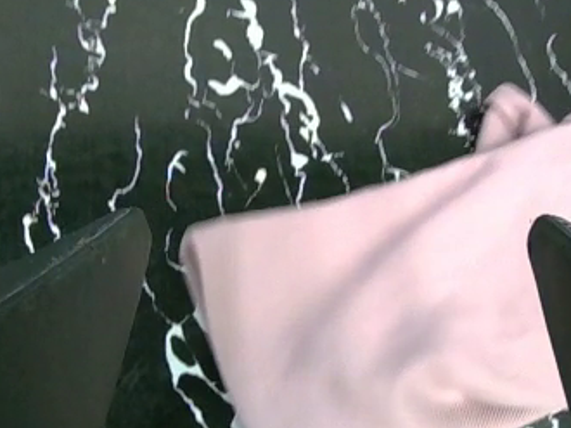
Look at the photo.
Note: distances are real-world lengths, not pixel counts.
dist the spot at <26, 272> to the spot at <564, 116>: 0.348 m
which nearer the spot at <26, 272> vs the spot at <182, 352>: The spot at <26, 272>
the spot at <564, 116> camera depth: 0.382 m
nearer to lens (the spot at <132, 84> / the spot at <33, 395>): The spot at <33, 395>
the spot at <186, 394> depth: 0.277 m
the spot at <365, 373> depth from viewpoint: 0.282 m
